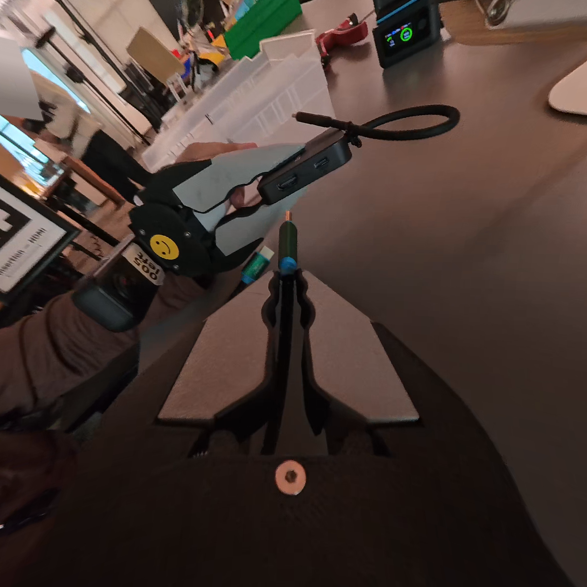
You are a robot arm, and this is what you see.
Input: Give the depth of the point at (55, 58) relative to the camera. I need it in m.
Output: Roughly 4.35 meters from the viewpoint.
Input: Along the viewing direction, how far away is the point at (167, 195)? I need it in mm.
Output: Its depth is about 201 millimeters.
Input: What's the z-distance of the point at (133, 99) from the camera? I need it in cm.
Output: Maybe 338 centimeters.
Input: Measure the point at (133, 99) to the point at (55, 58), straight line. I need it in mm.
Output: Roughly 2538 millimeters.
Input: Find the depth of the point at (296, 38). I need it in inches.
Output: Looks like 13 inches.
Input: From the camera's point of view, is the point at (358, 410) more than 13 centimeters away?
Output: no
